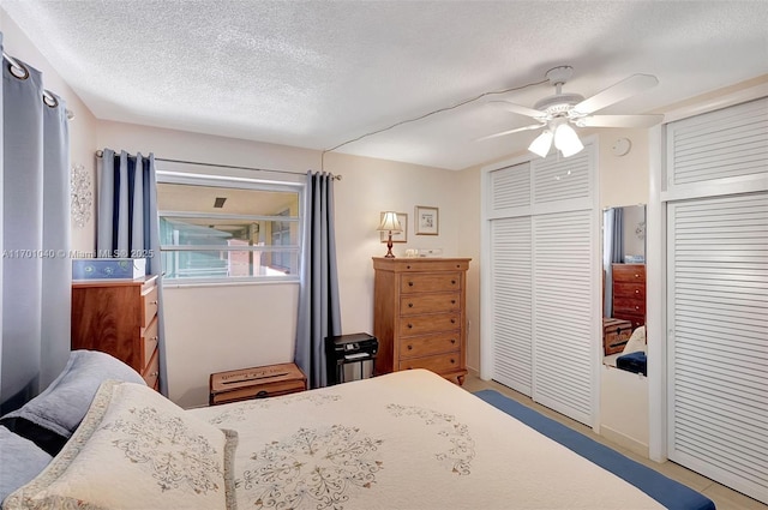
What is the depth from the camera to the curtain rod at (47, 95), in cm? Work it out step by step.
Edge pixels: (3, 56), (74, 118)
True span across the view ≈ 36.9 cm
Span in the image = √((74 − 3)² + (118 − 56)²) = 94 px
Focal length ≈ 330 px
Distance = focal length × true span ÷ span in the image = 330 × 36.9 ÷ 94 = 129.5 cm
